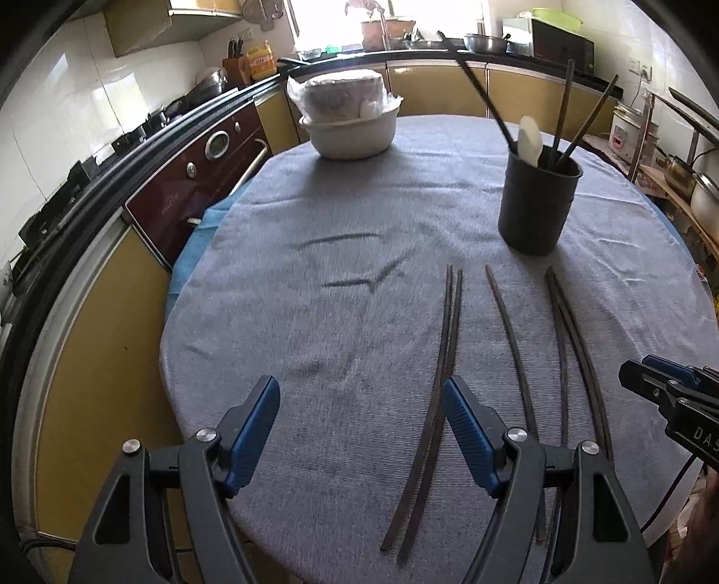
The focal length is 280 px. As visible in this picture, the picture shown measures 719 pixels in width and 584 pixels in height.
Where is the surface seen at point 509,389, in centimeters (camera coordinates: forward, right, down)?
(18.1, 11.4, 6.2)

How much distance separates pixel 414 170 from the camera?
38.5cm

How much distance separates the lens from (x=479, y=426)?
7.9 cm

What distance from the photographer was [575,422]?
152 millimetres

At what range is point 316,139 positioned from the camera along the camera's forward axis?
409 millimetres

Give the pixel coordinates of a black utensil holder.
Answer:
(537, 202)

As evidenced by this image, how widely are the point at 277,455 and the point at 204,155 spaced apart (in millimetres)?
538

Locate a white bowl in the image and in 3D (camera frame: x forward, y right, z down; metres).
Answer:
(351,130), at (0.373, -0.013, -0.281)

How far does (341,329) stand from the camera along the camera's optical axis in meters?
0.238

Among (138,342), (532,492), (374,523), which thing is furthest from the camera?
(138,342)

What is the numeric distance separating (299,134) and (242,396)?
117.6cm

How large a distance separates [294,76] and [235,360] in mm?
1143

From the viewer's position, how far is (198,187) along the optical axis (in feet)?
1.365

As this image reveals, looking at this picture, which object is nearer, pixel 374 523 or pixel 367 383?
pixel 374 523

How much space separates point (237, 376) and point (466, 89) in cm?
127.3

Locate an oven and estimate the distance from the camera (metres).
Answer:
(202, 180), 0.426 metres

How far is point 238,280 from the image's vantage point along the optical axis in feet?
0.980

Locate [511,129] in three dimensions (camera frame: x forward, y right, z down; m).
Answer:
(0.483, 0.365, -0.430)

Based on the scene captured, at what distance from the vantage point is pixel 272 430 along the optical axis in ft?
0.637

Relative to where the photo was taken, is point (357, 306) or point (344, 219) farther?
point (344, 219)
